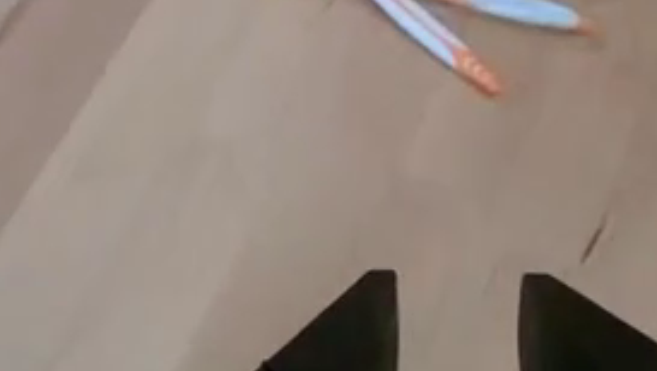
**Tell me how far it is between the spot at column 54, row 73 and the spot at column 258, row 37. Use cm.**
They're about 9.4 cm apart.

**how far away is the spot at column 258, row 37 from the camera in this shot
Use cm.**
Close to 37.0 cm.

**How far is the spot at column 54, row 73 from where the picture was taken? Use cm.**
That's 36.0 cm.

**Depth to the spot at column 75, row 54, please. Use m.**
Approximately 0.362 m.

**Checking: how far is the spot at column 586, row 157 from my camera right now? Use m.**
Roughly 0.370 m.

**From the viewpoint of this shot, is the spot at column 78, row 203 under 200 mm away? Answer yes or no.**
no

